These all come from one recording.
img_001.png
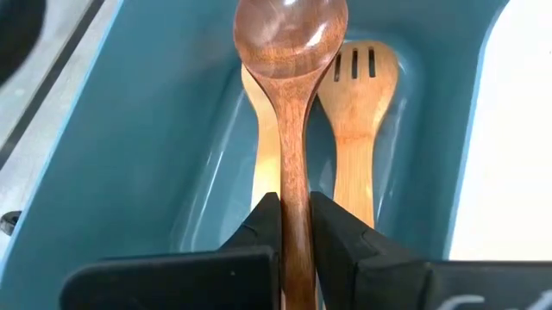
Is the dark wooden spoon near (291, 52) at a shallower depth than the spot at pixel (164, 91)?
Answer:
Yes.
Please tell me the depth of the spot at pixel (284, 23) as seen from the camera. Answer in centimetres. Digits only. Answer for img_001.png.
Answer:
12.9
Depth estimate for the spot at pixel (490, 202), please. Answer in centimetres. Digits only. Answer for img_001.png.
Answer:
19.3
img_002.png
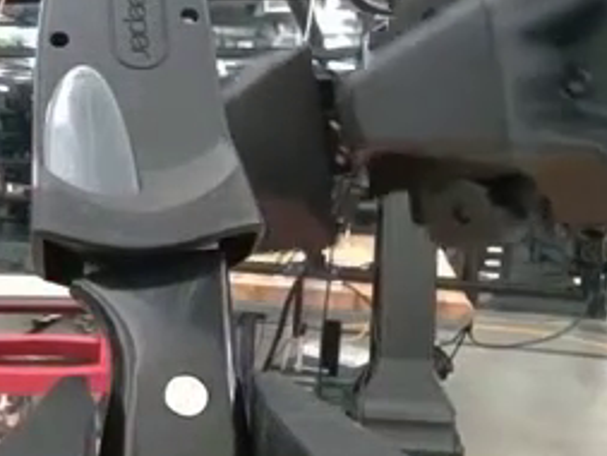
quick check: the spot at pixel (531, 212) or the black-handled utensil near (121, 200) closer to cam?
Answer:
black-handled utensil near (121, 200)
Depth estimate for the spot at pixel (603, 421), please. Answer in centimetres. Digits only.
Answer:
354.6
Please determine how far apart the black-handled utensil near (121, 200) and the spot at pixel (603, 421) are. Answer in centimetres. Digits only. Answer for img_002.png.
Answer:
374.0
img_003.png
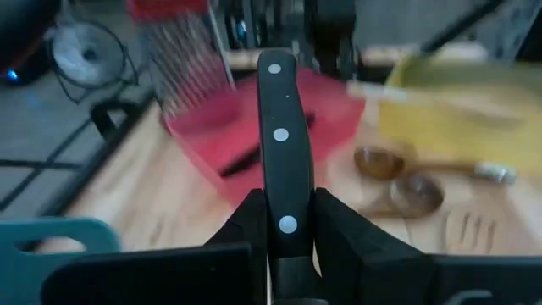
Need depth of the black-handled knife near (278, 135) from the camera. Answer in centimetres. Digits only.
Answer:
10.7
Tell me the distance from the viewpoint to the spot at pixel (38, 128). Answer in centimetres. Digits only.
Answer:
212.3
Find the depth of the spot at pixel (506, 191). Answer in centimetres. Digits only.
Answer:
34.1
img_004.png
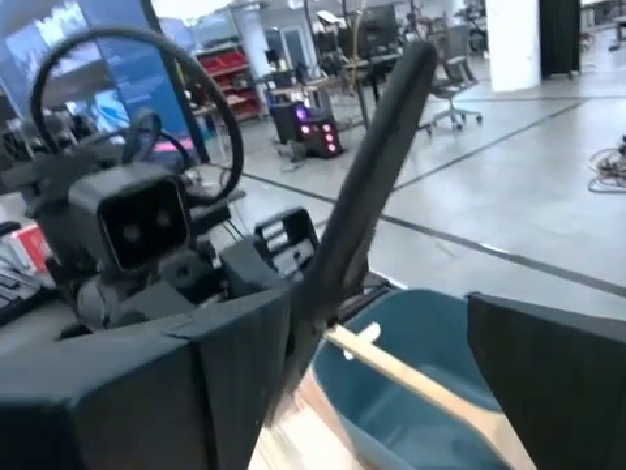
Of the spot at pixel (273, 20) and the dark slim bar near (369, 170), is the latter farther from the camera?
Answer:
No.
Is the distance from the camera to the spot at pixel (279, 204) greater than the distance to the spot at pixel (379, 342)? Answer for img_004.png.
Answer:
Yes.
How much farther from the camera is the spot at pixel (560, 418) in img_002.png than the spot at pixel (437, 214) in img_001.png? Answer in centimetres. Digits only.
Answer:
338.7
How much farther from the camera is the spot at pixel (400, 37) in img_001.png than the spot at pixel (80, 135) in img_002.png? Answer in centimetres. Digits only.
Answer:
9.7
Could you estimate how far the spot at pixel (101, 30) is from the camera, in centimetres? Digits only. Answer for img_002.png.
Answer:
13.0
